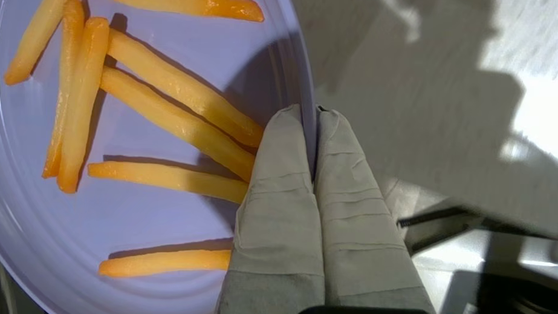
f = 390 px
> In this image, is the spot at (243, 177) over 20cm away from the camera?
No
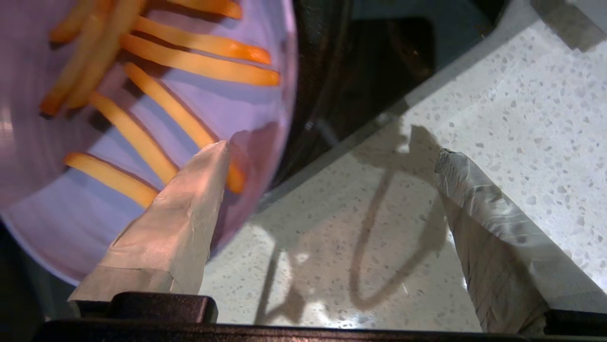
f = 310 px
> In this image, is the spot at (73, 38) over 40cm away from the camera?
No
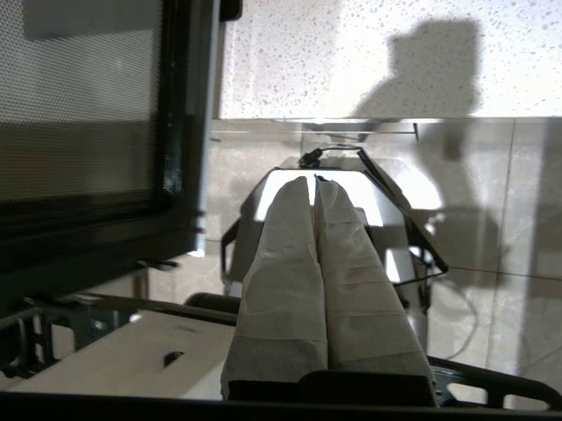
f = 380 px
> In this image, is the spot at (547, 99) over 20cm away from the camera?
Yes
